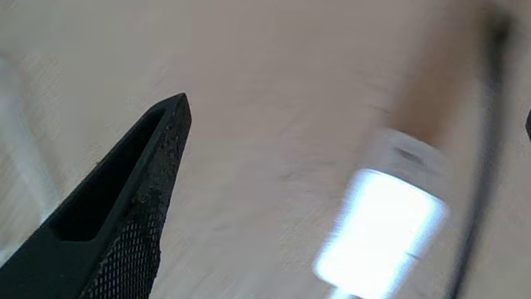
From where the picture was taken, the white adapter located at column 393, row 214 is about 22 cm away.
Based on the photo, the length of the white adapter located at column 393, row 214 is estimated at 8 cm.
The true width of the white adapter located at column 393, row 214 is 5 cm.
